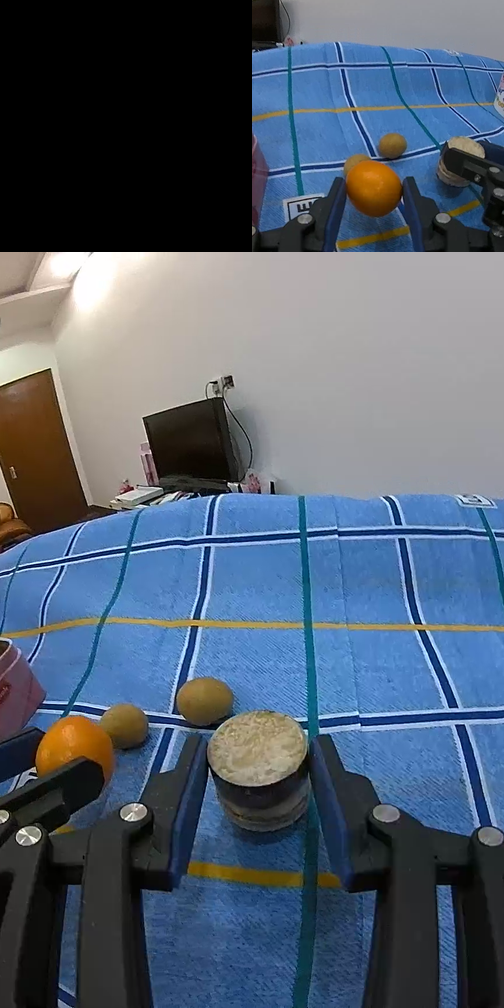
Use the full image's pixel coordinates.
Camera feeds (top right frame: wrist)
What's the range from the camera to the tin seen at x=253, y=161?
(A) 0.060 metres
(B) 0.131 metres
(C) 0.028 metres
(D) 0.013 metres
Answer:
B
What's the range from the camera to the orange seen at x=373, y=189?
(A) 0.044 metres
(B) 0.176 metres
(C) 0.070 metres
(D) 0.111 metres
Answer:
D
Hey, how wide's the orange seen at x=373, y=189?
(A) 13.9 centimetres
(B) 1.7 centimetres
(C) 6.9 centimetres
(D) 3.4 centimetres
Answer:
D
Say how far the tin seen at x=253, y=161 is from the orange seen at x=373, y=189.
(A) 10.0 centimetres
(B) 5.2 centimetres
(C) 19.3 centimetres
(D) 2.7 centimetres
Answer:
A
